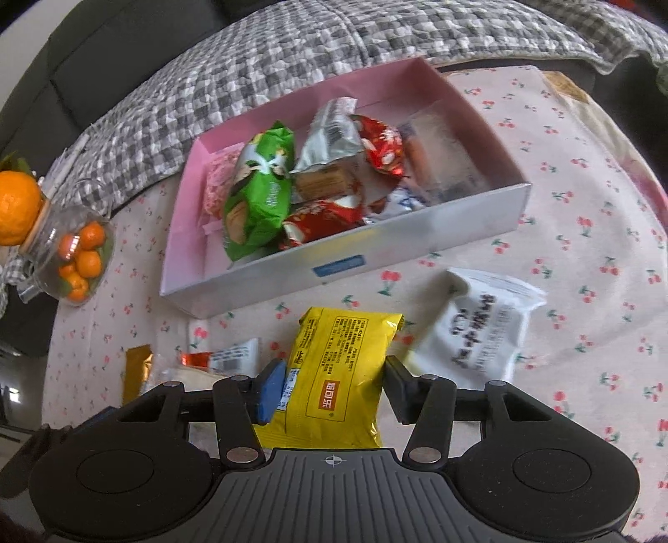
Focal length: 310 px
**Question:** Tell me how far into the scene the point at [265, 379] sits, measured from the camera. I need it in m.
**Answer:** approx. 0.106 m

**Question:** As seen in the photo, which lies farther from the camera: the point at [188, 349] or the pink box at pixel [267, 274]?
**Answer:** the point at [188, 349]

**Question:** How much is the distance from the pink box at pixel [267, 274] to the point at [114, 280] in m?
**Answer:** approx. 0.263 m

**Question:** Which one is closer up, the point at [237, 483] or the point at [114, 280]?
**Answer:** the point at [237, 483]

**Question:** What's the length of the vector from the point at [479, 300] to the point at [124, 173] in m?
**Answer:** approx. 0.432 m

**Question:** Say the depth of the point at [124, 173]. I need it in m.
**Answer:** approx. 0.330 m

**Question:** 0.1 m: is the point at [158, 261] farther than that from the camera? Answer yes or no.
**Answer:** yes

